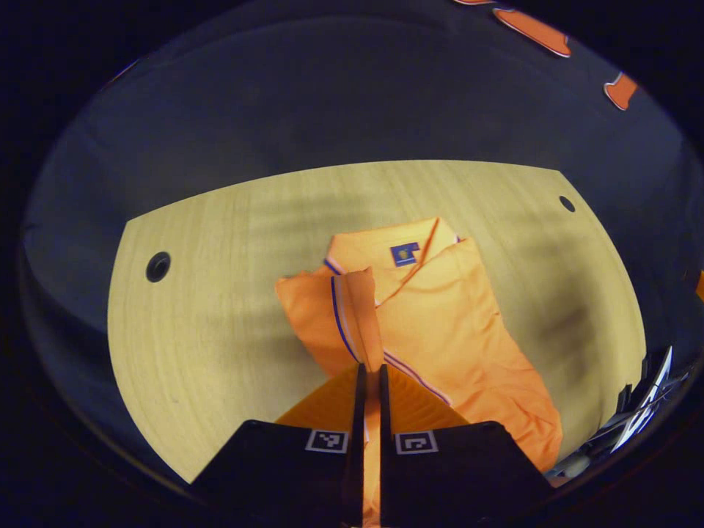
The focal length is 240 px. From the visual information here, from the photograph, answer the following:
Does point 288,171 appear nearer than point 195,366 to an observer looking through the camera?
No

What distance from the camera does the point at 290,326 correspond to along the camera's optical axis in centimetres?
25.8

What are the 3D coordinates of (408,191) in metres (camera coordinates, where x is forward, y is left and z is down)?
(0.361, -0.090, -0.138)

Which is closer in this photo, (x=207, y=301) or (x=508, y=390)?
(x=508, y=390)

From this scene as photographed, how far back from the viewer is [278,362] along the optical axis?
0.774 feet

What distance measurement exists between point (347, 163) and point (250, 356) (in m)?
0.365

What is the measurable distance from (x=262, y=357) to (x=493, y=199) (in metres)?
0.463

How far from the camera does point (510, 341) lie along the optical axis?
24.1 cm

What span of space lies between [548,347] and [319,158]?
490mm

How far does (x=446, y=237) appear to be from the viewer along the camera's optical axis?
0.983ft

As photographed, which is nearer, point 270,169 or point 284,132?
point 284,132

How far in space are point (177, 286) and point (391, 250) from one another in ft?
1.063

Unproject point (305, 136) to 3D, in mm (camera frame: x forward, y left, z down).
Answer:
(289, 71, -208)

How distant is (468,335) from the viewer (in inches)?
9.48

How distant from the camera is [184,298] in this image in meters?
0.277

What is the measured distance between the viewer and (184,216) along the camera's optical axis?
1.120 ft

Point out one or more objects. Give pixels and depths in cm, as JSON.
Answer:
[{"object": "orange polo shirt", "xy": [449, 323], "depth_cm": 24.8}, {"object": "wooden table", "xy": [196, 330], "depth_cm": 25.6}]

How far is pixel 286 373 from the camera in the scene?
0.230 metres
